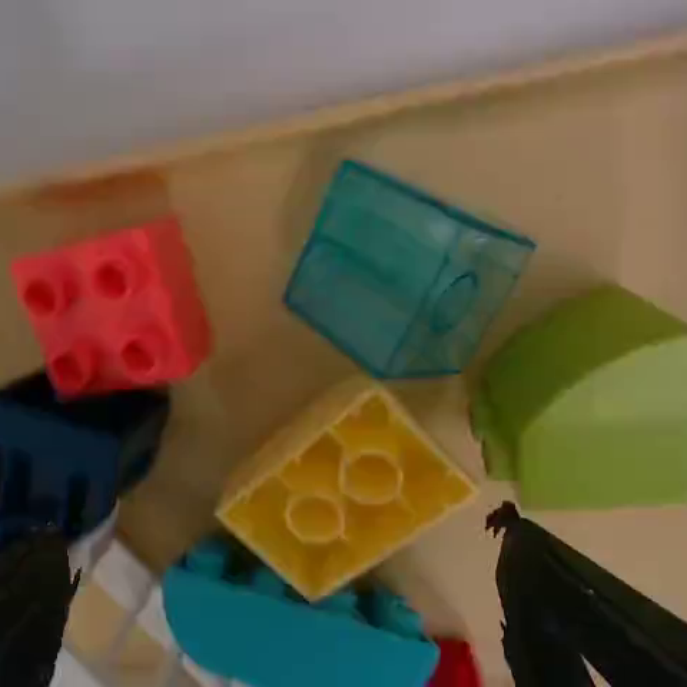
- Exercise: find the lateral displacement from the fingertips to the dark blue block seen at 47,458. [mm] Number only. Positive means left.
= 51
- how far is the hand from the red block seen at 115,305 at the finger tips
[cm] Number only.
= 6
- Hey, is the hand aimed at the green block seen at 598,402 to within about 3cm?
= No
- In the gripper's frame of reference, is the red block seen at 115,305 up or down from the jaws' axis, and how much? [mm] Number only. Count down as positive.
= -29
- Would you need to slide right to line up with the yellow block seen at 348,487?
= Yes
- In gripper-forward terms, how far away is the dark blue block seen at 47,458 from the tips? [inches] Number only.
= 1
